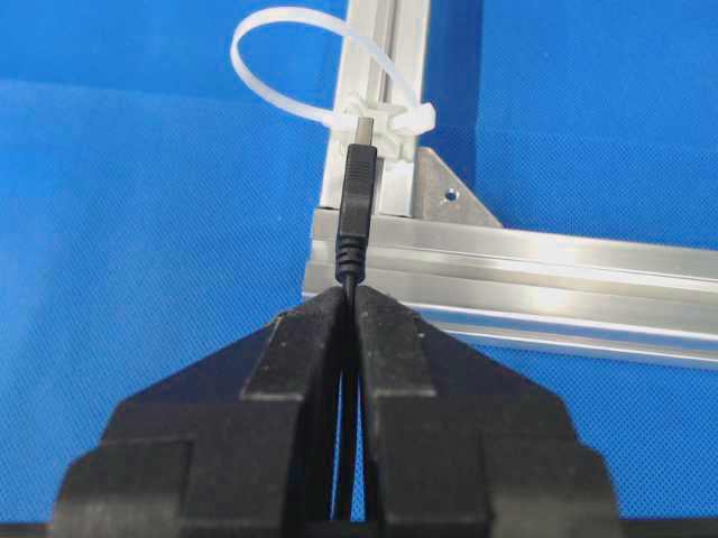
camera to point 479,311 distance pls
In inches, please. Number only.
8.4
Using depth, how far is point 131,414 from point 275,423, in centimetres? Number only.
1.6
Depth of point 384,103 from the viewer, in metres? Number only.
0.238
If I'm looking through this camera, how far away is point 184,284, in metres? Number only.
0.247
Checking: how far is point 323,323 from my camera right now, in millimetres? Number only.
123
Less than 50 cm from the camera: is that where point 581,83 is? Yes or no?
yes
